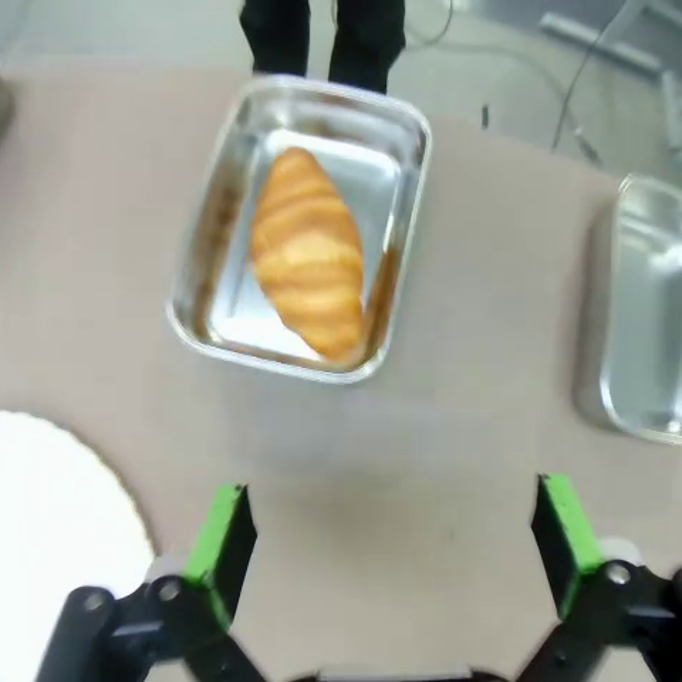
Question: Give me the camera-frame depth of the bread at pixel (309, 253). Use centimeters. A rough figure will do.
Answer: 29 centimeters

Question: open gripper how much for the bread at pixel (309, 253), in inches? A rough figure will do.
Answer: 3 inches

